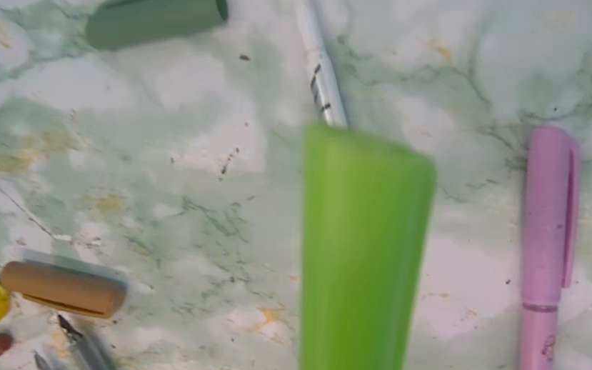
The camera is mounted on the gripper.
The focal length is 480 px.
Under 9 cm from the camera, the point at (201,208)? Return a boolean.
False
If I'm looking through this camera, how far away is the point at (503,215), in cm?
17.4 cm
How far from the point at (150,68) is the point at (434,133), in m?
0.118 m
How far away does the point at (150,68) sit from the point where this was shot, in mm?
209 mm
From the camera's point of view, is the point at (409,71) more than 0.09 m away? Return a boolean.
True
